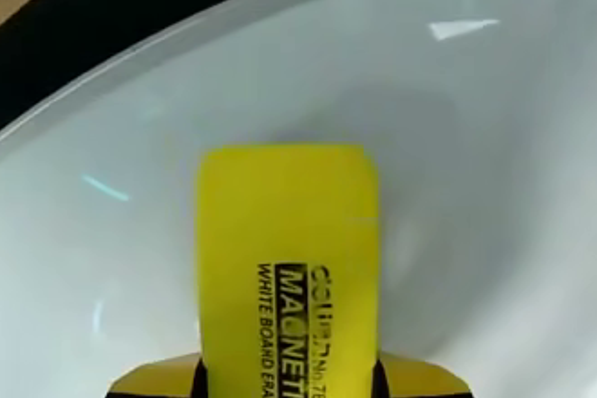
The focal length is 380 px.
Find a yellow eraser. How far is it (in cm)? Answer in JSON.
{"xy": [286, 214], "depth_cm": 9.2}
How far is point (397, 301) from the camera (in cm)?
12.2
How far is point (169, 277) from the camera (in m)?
0.131
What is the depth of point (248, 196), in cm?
9.2
